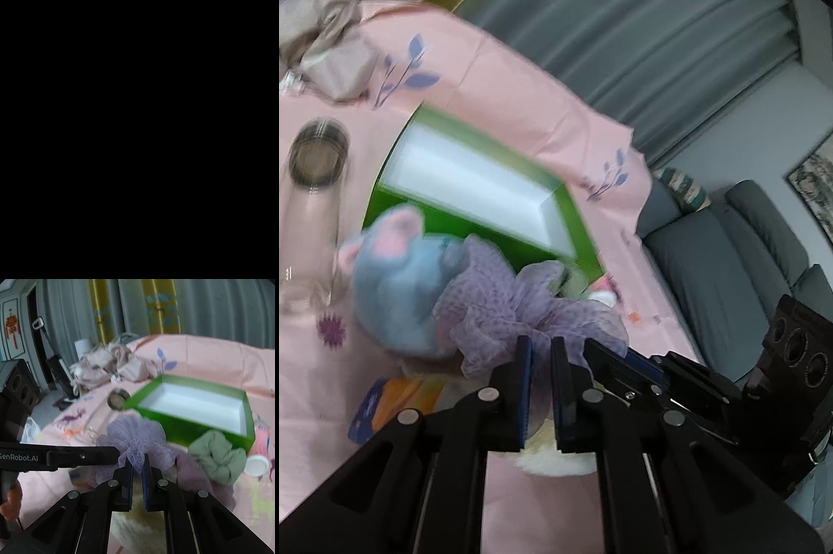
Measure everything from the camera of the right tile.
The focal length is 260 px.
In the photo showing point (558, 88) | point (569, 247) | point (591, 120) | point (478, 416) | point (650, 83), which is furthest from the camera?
point (650, 83)

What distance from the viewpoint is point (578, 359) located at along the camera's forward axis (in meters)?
0.130

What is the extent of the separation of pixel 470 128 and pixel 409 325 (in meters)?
0.291

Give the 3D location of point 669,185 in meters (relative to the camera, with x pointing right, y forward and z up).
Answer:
(0.555, 1.134, 0.443)

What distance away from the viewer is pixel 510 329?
121 mm

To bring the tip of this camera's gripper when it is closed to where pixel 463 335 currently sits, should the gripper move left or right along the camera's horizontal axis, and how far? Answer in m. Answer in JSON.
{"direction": "left", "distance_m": 0.035}

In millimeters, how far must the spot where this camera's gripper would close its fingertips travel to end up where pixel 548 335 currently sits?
7

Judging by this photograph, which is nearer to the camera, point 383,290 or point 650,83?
point 383,290

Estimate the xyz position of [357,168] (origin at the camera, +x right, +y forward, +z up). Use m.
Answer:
(-0.220, 0.209, 0.123)

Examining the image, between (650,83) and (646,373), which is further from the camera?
(650,83)

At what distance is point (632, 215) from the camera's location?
2.866 feet

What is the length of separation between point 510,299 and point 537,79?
0.559 m

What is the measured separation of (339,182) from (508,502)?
0.317 m

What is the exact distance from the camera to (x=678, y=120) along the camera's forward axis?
47.70 inches

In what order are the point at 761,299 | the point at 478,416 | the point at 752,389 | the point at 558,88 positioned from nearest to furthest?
the point at 478,416, the point at 752,389, the point at 558,88, the point at 761,299

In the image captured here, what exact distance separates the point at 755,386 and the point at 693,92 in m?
1.567

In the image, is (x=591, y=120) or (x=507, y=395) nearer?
(x=507, y=395)

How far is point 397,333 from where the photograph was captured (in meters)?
0.140

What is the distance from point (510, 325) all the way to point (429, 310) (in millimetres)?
66

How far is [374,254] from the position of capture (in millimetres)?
125

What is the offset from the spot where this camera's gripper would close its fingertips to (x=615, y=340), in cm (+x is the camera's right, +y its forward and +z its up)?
(3.9, 0.9, 0.0)

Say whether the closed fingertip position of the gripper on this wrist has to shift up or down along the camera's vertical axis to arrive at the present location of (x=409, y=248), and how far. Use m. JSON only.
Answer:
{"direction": "up", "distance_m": 0.054}

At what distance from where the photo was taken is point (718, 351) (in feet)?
2.644

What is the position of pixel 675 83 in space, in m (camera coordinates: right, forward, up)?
(0.633, 0.981, 1.000)

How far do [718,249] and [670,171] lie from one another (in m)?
0.480

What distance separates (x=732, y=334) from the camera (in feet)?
2.666

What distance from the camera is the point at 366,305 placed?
0.135m
